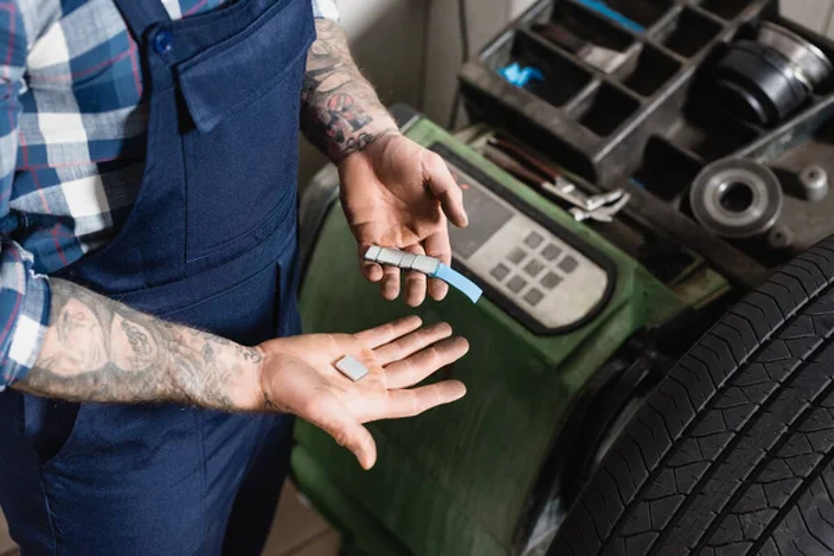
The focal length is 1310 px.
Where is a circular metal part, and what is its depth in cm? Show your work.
Location: (737, 198)
Edges: (690, 196), (783, 200)
Size in pixels = √((783 - 690)² + (200 - 196)²) = 93 px
Real size ≈ 10.3 cm
Depth = focal length · real size / size in pixels = 1310 · 10.3 / 93 = 145.1 cm
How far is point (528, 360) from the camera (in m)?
1.339
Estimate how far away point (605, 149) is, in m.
1.469
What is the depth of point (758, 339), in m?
1.235
